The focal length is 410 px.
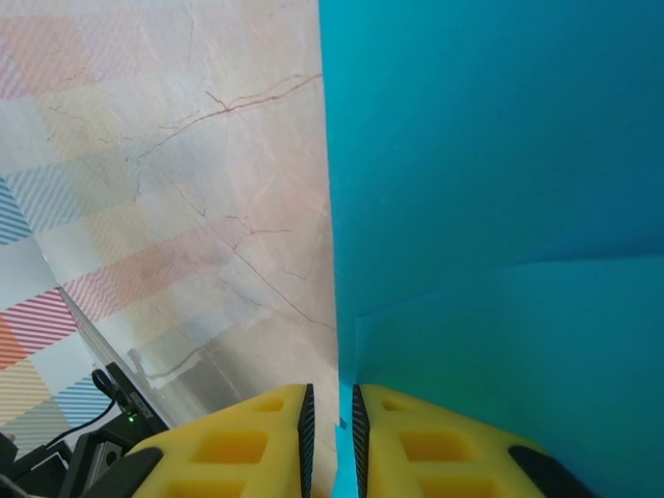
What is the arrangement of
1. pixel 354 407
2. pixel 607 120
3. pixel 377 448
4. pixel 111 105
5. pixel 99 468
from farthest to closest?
pixel 99 468 → pixel 111 105 → pixel 354 407 → pixel 377 448 → pixel 607 120

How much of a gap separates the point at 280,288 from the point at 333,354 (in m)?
0.02

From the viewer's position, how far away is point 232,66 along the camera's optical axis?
7.8 cm

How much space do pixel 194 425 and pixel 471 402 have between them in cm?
4.8

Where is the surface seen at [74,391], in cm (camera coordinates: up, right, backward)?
(-23.5, -42.1, -67.2)

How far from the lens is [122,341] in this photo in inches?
13.64

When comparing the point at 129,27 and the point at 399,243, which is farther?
the point at 129,27

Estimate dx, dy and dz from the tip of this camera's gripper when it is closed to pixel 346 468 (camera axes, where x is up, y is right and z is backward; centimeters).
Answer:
(-2.7, 0.4, -2.3)

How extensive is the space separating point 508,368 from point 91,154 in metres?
0.18

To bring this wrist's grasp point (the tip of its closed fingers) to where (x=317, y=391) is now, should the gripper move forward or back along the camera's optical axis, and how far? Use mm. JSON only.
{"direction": "forward", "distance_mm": 20}

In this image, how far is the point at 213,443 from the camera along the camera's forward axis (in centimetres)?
6.9

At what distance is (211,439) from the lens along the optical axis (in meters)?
0.07

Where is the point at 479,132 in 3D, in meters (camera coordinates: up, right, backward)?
(0.014, 0.019, -0.049)

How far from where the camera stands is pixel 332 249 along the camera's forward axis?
0.08 metres

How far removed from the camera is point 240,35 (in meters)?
0.07

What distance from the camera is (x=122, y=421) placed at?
15.89 inches

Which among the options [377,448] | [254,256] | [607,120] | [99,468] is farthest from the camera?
[99,468]

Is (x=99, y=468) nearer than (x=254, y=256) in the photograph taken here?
No

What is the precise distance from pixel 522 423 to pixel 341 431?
59mm

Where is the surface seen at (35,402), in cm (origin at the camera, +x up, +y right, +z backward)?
(-23.7, -45.7, -63.3)

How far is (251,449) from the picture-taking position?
0.07 meters

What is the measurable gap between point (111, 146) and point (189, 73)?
0.251 ft

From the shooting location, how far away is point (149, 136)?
12.0 cm

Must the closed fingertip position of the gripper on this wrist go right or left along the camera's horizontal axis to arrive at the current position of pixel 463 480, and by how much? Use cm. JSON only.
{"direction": "right", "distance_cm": 1.7}

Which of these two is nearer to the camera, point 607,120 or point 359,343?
point 607,120

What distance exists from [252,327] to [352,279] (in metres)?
0.06

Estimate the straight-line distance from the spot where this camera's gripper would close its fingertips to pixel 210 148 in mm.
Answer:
67
